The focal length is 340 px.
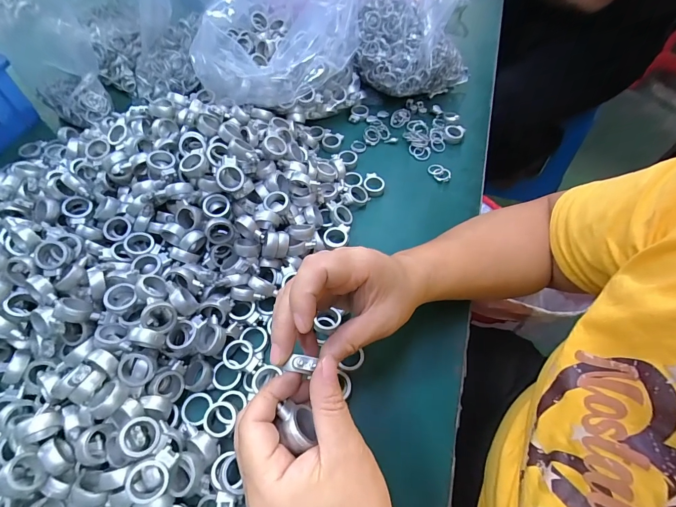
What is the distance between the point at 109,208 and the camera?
0.340 meters

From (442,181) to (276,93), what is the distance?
0.756ft

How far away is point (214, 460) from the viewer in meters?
0.251

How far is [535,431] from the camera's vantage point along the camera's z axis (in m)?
0.234

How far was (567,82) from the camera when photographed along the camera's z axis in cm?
74.6

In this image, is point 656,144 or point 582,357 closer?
point 582,357

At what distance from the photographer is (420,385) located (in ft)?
1.022

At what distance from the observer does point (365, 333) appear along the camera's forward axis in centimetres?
23.0

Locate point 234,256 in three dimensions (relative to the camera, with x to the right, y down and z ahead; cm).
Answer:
(-10.0, 0.3, 33.2)

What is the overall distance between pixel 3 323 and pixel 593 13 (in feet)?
3.220

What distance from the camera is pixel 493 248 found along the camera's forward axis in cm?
29.9

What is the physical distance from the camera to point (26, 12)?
0.595 metres

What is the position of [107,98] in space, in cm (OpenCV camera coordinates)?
(-32.0, -21.5, 47.6)

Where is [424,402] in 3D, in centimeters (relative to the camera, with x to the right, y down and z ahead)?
(7.6, 13.2, 30.4)

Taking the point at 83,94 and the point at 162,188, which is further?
the point at 83,94

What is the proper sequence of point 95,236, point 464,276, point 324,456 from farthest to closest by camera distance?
point 95,236 → point 464,276 → point 324,456

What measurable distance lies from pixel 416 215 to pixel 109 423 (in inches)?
13.76

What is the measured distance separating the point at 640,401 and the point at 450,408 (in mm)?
136

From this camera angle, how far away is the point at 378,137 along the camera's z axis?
466 millimetres

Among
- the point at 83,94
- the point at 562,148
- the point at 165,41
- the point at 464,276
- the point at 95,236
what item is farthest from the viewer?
the point at 562,148

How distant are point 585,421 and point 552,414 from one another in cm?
2.1

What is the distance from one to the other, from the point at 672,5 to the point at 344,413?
978 millimetres

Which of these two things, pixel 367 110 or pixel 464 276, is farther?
pixel 367 110
